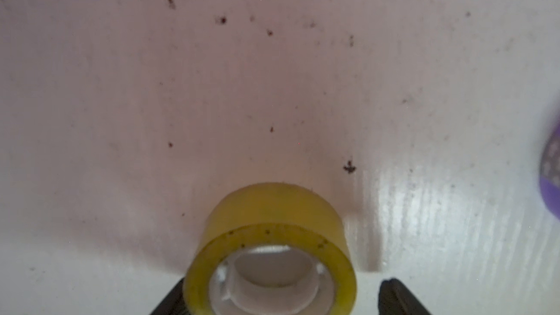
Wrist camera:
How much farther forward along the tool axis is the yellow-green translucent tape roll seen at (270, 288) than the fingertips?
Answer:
In the pointing direction, the distance still to close between the jaws and the yellow-green translucent tape roll seen at (270, 288) is 0.2 in.
